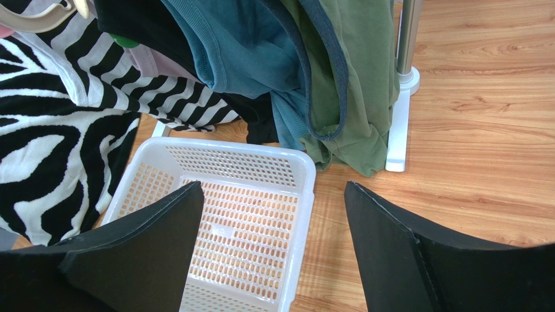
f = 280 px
- In this image, is the white perforated basket at pixel (228, 148) over 8 in away from the camera?
= Yes.
- If I'm looking through this camera, how far away is the point at (398, 189) in inches? Leave out the unit.
= 18.0
- What is the depth value of the point at (118, 242) in inches? Leave out the unit.
= 2.8
- Give the 3D distance separating the point at (332, 102) and the white perforated basket at pixel (228, 148). Report lengths in inches. Leave out the unit.
= 7.5
- Straight-line distance, the point at (46, 131) to the point at (308, 288) in inches? Leave out the unit.
= 23.6
- How far off is the point at (46, 131) from whoever took this picture in inches? Leave out the unit.
= 22.5
